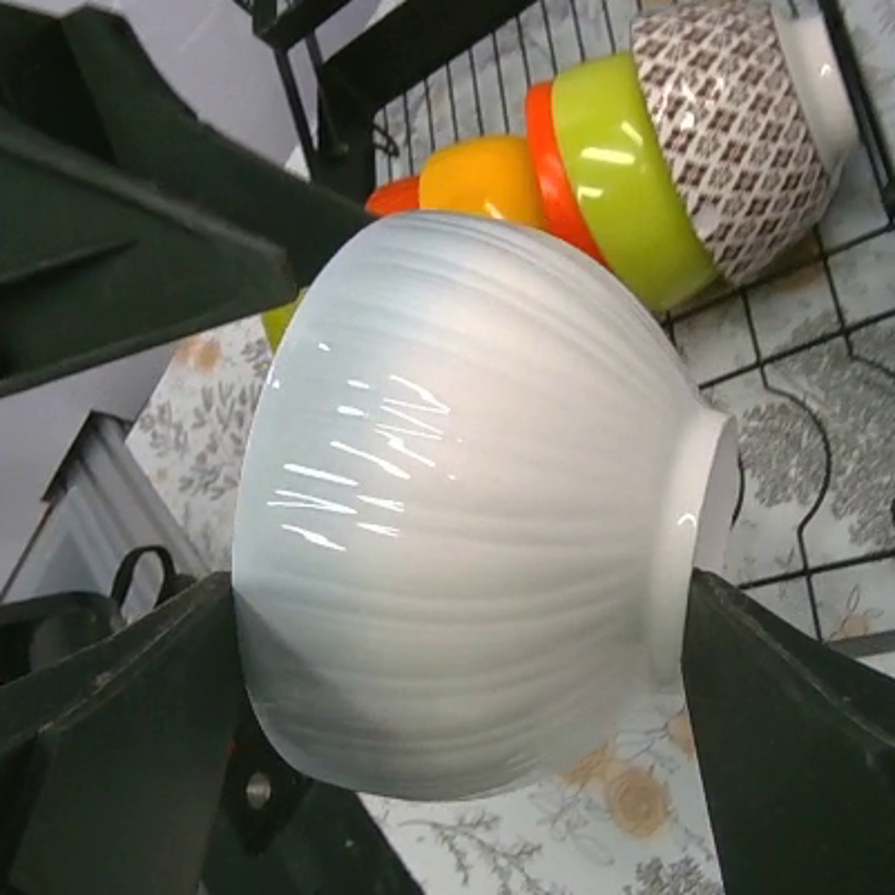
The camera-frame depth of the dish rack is fourteen inches.
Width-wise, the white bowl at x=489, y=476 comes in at three inches.
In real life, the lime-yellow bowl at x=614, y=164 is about four inches long.
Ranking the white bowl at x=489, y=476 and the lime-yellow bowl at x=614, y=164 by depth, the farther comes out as the lime-yellow bowl.
